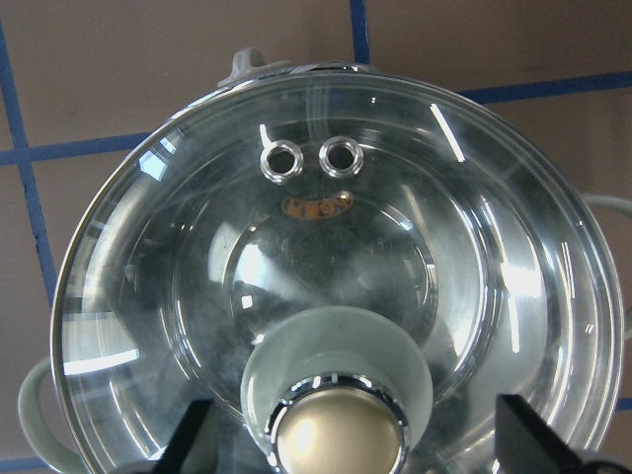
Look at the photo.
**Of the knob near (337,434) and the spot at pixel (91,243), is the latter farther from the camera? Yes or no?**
yes

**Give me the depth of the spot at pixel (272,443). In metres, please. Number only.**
0.143

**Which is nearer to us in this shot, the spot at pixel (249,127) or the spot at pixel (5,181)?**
spot at pixel (249,127)

